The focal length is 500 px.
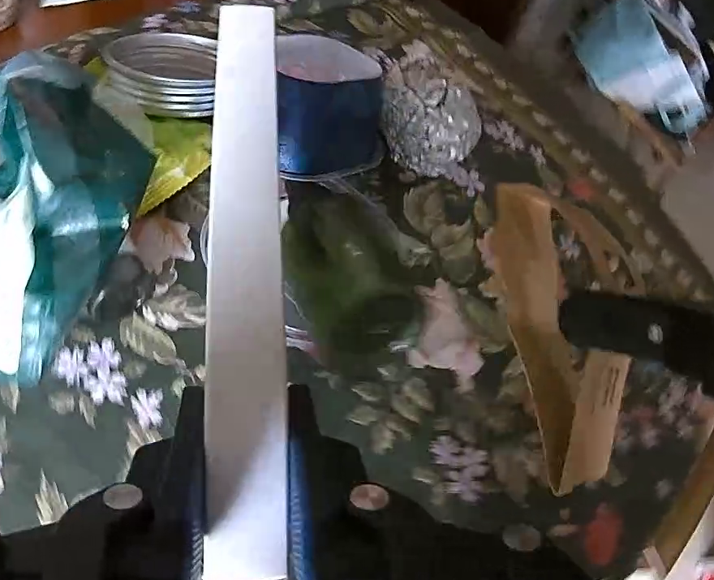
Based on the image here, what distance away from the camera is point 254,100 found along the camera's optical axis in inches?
4.61

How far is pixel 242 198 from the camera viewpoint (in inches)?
4.13

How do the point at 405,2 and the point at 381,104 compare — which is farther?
the point at 405,2

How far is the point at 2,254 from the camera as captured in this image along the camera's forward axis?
0.391 ft

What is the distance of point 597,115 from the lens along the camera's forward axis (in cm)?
133.9

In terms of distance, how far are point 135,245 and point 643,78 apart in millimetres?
1343

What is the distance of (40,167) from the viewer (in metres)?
0.115

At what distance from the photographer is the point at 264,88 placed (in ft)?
0.391

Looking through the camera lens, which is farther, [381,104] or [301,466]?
[381,104]

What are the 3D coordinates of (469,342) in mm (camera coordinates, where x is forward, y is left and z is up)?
(208, -48, -22)

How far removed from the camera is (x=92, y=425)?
0.149 metres

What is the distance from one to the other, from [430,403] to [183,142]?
14.8cm

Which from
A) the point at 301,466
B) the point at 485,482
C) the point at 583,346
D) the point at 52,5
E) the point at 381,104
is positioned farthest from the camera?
the point at 52,5

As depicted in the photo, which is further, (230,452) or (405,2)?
(405,2)

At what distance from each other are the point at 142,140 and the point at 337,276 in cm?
9.4

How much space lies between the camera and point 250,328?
0.096 metres

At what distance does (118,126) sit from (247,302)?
0.303ft

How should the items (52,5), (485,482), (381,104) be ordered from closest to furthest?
(485,482) → (381,104) → (52,5)

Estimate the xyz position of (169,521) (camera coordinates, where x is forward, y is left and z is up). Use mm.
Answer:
(70, 28, -38)

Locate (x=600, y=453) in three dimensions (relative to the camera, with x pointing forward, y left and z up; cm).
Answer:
(15.5, -8.9, -5.7)

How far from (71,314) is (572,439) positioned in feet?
0.541

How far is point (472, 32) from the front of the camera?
339 mm

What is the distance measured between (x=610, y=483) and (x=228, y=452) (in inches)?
7.58
